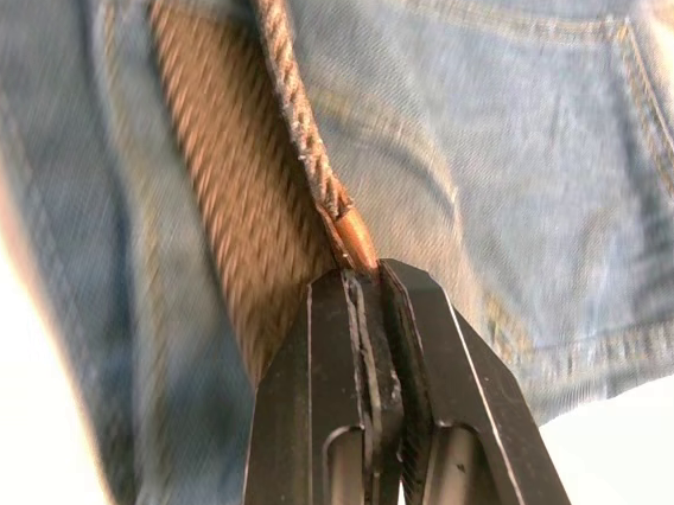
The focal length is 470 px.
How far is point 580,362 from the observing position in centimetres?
17.6

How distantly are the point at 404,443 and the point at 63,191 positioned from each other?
8.2 centimetres

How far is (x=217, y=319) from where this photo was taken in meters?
0.092

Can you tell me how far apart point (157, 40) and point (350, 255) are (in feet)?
0.216

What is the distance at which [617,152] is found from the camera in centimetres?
21.2

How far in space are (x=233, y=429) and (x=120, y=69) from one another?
0.081 meters

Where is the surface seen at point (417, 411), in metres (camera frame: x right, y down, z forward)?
(0.010, 0.021, 0.060)

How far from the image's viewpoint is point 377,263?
0.092 m

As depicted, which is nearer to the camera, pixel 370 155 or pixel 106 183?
pixel 106 183

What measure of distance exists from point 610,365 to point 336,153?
142 millimetres

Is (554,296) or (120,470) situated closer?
(120,470)

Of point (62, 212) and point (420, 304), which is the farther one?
point (62, 212)

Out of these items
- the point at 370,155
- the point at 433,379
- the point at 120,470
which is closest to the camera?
the point at 433,379

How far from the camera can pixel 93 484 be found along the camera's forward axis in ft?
0.281

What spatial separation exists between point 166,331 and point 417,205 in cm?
7.5

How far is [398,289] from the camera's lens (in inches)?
3.03

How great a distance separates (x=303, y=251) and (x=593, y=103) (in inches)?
7.22

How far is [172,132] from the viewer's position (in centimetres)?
9.9

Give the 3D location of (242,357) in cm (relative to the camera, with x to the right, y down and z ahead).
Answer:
(-1.9, 2.1, 9.0)

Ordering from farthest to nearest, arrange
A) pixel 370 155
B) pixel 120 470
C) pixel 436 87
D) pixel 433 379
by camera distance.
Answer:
pixel 436 87 > pixel 370 155 > pixel 120 470 > pixel 433 379

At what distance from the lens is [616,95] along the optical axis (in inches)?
8.67

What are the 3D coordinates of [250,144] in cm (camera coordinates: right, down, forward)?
(-1.9, -2.3, 10.0)

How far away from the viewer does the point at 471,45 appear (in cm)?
18.0
